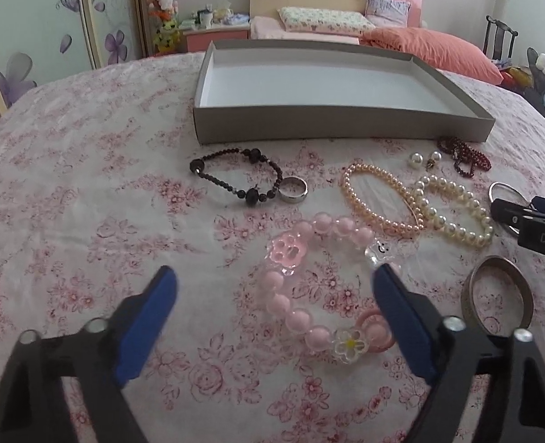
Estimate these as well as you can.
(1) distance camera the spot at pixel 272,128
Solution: roughly 212 mm
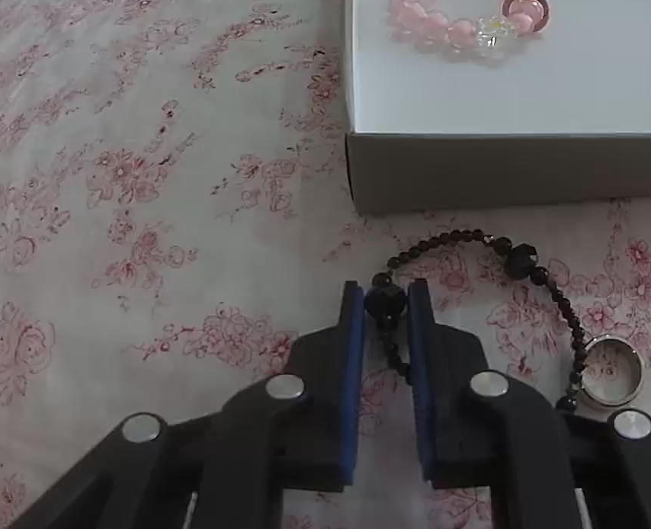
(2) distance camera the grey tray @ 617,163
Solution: roughly 118 mm
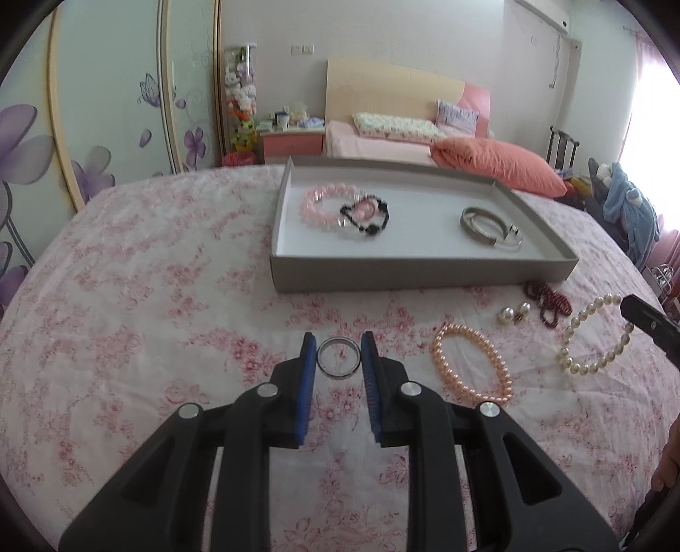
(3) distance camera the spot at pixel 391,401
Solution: roughly 73 mm
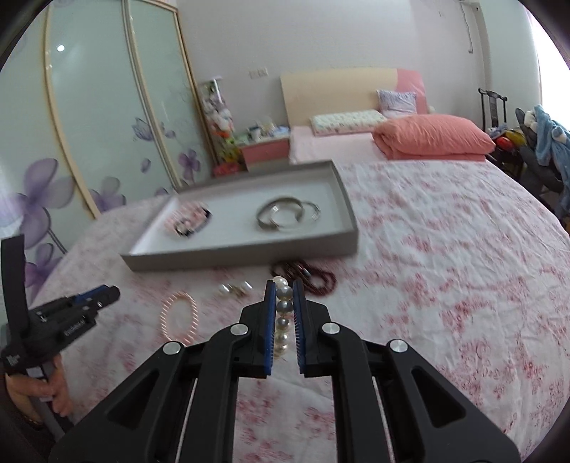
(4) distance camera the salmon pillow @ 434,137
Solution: roughly 864 mm
